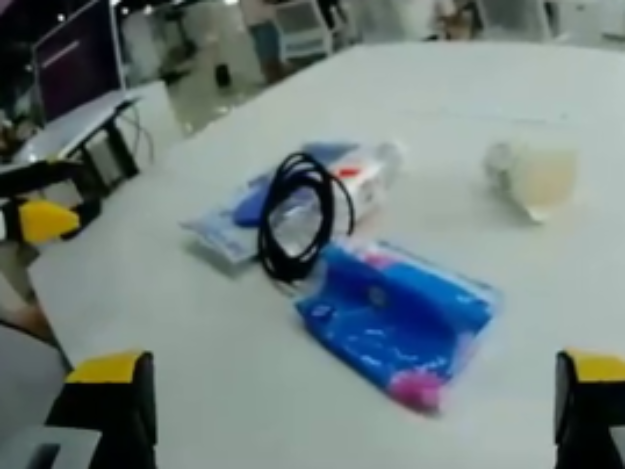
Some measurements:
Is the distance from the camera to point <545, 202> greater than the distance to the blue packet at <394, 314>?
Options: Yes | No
Yes
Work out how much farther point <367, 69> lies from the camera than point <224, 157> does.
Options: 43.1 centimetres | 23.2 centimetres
23.2 centimetres
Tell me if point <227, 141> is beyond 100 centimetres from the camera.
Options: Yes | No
No
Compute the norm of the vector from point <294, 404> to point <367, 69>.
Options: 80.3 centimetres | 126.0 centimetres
80.3 centimetres
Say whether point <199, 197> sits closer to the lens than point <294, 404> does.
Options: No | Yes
No
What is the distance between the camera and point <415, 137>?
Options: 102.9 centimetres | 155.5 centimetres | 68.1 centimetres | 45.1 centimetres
45.1 centimetres
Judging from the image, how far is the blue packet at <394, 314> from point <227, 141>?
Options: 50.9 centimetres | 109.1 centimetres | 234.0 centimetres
50.9 centimetres
